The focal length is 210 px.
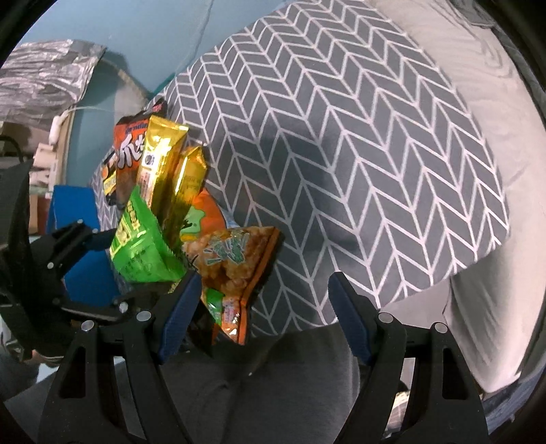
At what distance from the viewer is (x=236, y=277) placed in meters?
0.114

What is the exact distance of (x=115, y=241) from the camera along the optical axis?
13.8cm

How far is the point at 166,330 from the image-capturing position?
0.066m

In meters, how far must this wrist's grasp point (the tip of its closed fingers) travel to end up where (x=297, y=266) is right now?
0.063

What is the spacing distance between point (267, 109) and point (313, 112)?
1.93 inches

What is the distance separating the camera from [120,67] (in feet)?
2.392

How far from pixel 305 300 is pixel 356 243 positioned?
69 mm

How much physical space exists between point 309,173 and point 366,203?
0.056 meters

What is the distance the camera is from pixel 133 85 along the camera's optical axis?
86.0 centimetres

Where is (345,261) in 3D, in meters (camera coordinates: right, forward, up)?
(0.069, 0.167, -0.034)

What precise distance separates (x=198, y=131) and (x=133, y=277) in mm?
180

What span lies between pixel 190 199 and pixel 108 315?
0.135 m

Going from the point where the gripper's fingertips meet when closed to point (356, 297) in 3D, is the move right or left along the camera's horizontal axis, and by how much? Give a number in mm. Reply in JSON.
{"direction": "right", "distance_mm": 40}

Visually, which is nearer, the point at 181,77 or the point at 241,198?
the point at 241,198

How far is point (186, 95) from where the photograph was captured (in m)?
0.242

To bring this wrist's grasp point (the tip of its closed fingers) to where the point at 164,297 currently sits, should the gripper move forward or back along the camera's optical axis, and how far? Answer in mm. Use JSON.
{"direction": "back", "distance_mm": 46}

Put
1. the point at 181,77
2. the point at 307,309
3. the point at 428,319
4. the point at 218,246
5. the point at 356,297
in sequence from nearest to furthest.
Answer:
1. the point at 356,297
2. the point at 218,246
3. the point at 307,309
4. the point at 181,77
5. the point at 428,319

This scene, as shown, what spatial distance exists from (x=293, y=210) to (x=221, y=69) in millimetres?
206

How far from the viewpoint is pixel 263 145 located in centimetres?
19.6

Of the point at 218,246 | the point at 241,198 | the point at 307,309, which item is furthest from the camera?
the point at 241,198

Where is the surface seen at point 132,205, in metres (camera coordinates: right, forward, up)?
(-0.099, 0.136, 0.012)

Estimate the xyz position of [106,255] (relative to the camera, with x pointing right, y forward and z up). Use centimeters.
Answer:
(-32.0, 33.6, -7.0)

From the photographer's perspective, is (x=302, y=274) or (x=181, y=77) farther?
(x=181, y=77)

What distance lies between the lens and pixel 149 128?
0.549 feet

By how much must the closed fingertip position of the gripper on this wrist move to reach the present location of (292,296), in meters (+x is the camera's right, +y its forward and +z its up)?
(0.025, 0.058, -0.033)

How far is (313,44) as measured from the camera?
0.555 ft

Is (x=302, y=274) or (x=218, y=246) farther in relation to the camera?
(x=302, y=274)
